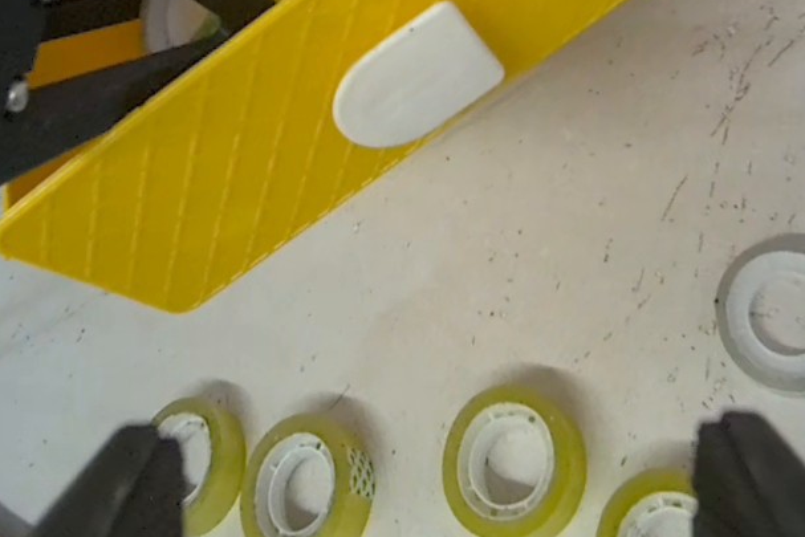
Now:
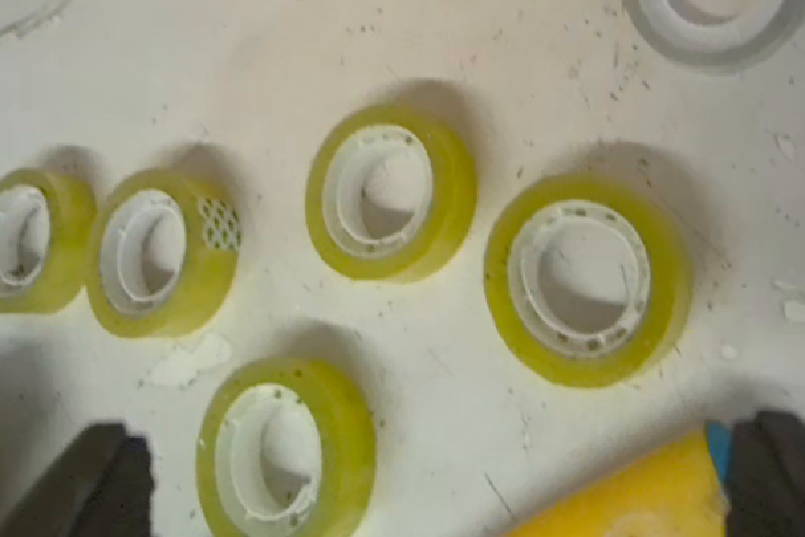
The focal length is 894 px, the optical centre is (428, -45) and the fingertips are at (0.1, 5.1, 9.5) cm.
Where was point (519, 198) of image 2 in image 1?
[626, 484]
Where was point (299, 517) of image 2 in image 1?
out of view
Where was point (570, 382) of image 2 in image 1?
out of view
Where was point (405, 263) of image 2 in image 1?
[526, 530]
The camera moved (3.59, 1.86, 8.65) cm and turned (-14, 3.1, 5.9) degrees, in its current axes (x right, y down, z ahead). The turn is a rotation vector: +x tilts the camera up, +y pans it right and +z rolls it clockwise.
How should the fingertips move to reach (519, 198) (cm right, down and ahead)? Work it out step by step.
Same point in image 1: (626, 484)
Lens distortion: small
Without the rotation = (626, 484) rotated by (14, -3.1, -5.9) degrees = (596, 201)
Disparity in x = 596 − 519 = 77 px
Pixels from centre = 596 − 428 = 168 px
Depth = (focal length × move right − pixels from centre × move ahead) ÷ disparity = (894 × 3.59 − 168 × 8.65) ÷ 77 = (3209.46 − 1453.2) ÷ 77 = 1756.26 ÷ 77 = 22.8 cm
Right of the camera ≈ 2.3 cm
Down from the camera ≈ 5.8 cm
From the fingertips = (right, down, depth) − fingertips = (2.3, 5.8, 22.8) − (0.1, 5.1, 9.5) = (2.2, 0.7, 13.3) cm
Between the fingers? no
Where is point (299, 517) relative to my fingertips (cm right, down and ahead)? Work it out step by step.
Same point in image 1: out of view, so can't triangulate
Estimated depth ≈ 24.0 cm
Right of the camera ≈ -3.5 cm
Down from the camera ≈ 14.1 cm
From the fingertips = (right, down, depth) − fingertips = (-3.5, 14.1, 24.0) − (0.1, 5.1, 9.5) = (-3.6, 9.0, 14.5) cm
Between the fingers? no
